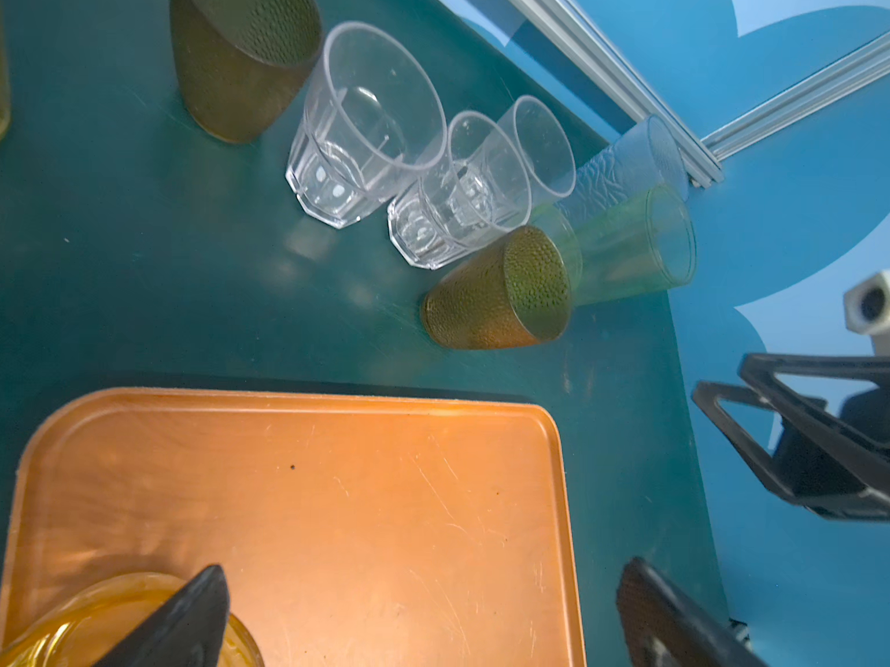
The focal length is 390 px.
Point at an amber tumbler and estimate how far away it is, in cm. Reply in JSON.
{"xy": [498, 304], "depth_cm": 24.8}
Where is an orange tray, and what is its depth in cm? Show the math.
Pixel: (379, 516)
Endpoints: (12, 520), (570, 541)
Apparent size = √((570 - 12)² + (541 - 520)²) = 558 px
Real size ≈ 38.3 cm
Depth = focal length · real size / apparent size = 390 · 38.3 / 558 = 26.8 cm
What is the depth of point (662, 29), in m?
0.488
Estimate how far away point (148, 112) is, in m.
0.227
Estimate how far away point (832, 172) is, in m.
0.570
